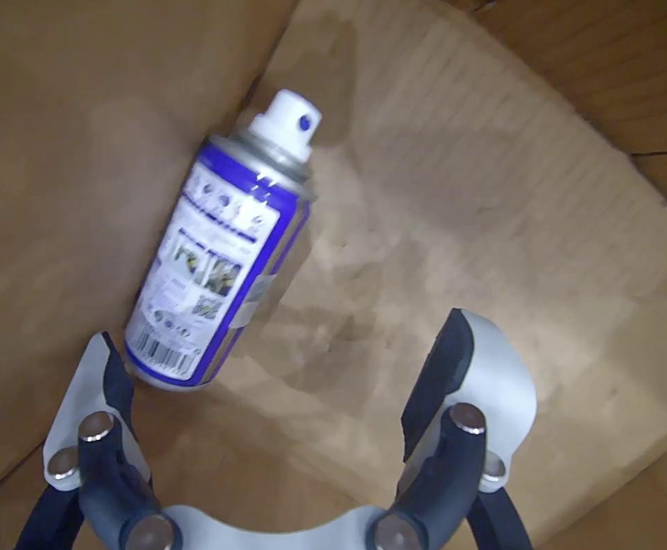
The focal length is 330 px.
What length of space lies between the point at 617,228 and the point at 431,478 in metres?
0.180

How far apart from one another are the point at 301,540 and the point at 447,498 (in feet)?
0.099

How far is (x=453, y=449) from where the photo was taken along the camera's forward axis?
7.3 centimetres

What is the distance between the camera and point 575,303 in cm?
19.6

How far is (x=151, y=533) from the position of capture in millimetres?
55

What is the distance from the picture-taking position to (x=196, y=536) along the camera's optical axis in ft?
0.187

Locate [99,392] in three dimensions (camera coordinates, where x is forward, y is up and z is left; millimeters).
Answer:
(82, -33, 65)

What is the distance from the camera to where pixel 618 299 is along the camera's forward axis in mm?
193

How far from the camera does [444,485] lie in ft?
0.222

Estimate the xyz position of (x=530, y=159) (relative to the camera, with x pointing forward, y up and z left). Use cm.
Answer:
(17.6, 5.5, -9.5)

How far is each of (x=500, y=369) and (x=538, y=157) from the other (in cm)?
13.1

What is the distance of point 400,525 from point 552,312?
0.580 ft

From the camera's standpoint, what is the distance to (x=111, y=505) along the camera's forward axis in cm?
6.0

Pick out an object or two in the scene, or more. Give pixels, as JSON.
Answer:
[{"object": "spray can", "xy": [217, 261]}]

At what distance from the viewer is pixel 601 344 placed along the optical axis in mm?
201
